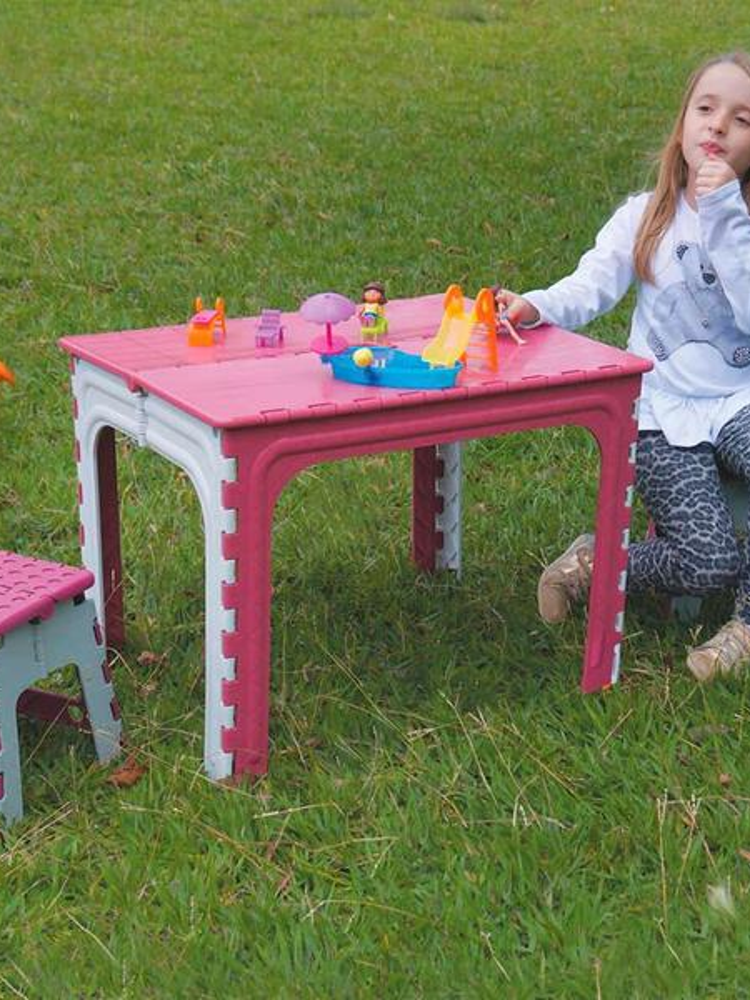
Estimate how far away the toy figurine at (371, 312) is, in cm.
341.6
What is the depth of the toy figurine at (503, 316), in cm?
349.4
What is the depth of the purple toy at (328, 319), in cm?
335.5
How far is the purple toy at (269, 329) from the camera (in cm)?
350.7
